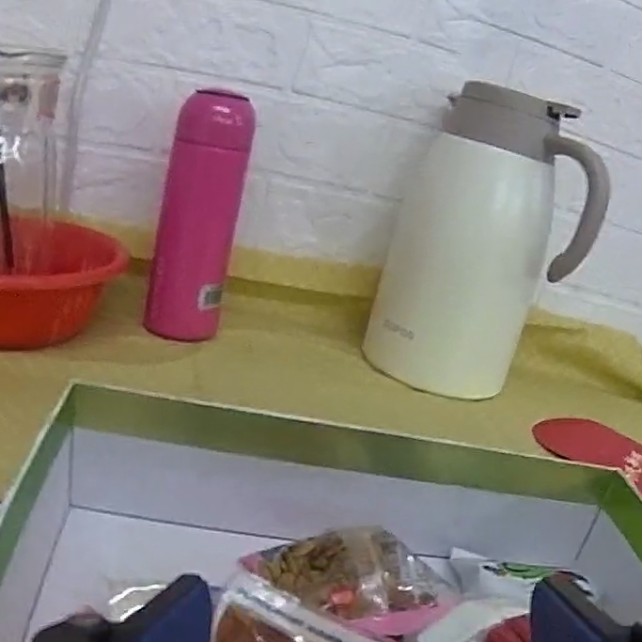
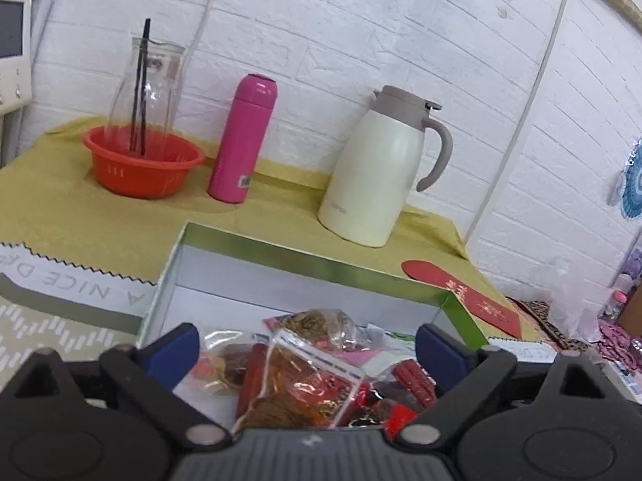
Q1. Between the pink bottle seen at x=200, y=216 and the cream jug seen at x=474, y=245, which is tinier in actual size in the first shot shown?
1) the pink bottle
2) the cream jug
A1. 1

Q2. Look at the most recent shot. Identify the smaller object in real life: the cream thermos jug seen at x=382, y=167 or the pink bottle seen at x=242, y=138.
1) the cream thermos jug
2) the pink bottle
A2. 2

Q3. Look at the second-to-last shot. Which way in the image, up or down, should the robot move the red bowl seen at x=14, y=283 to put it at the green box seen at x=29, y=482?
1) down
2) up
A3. 1

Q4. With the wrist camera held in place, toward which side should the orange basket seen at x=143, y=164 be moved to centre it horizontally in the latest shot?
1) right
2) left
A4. 1

